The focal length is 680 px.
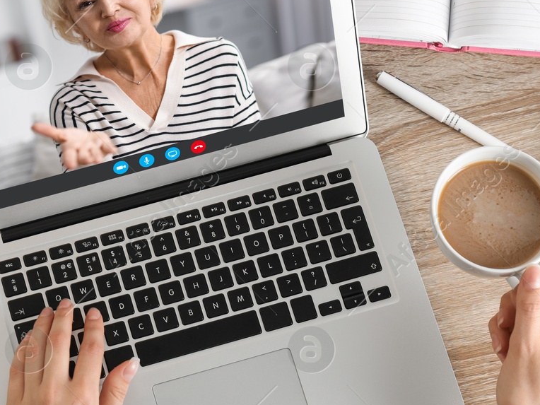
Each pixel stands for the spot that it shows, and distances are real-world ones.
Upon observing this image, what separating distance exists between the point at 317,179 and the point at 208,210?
124 mm

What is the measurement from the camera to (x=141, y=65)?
2.27 ft

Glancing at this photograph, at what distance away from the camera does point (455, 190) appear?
747 mm

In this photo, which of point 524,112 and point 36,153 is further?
point 524,112

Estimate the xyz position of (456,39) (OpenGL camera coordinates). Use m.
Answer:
(0.21, 0.19, -0.83)

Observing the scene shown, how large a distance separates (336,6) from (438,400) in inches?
16.6

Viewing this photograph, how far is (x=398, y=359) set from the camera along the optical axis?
732mm

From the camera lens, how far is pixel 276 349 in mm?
711

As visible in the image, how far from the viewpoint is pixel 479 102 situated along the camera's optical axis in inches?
33.3

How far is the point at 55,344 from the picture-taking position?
0.66 metres

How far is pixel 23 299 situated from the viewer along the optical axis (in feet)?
2.29

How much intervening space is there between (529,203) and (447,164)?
10cm

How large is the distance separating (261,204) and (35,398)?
1.03ft

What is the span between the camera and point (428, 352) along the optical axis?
0.74 meters

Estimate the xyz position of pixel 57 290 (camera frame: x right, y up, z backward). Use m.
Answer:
(-0.23, -0.09, -0.70)

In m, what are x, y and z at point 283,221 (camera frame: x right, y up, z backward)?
(0.01, -0.02, -0.74)

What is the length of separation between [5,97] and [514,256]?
55 centimetres

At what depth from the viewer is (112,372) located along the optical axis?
2.21 feet

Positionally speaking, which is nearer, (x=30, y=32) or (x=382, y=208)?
(x=30, y=32)

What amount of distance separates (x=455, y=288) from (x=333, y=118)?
0.77ft

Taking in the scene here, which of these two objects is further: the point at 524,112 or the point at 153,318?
the point at 524,112
